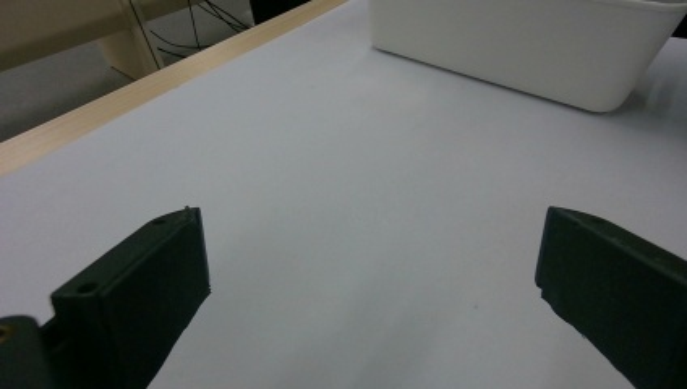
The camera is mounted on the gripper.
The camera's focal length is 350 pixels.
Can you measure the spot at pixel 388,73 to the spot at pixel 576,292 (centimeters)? 34.2 cm or so.
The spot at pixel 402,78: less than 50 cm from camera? Yes.
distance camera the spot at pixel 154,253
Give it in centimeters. About 7.1 cm from the camera.
